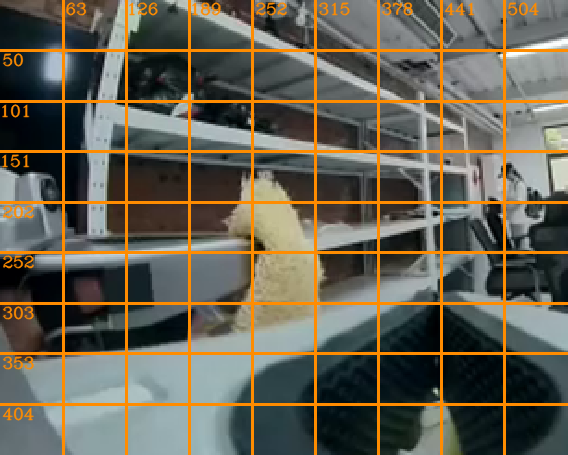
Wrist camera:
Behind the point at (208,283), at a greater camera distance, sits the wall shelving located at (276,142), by 115 centimetres.
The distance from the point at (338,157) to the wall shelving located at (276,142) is 39 centimetres.
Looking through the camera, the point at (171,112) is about 116 centimetres away.
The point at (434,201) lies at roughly 320 centimetres from the camera.
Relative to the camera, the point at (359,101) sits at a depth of 206 centimetres.
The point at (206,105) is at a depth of 126 centimetres.
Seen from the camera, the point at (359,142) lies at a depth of 268 centimetres.
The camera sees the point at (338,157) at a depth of 159 centimetres.
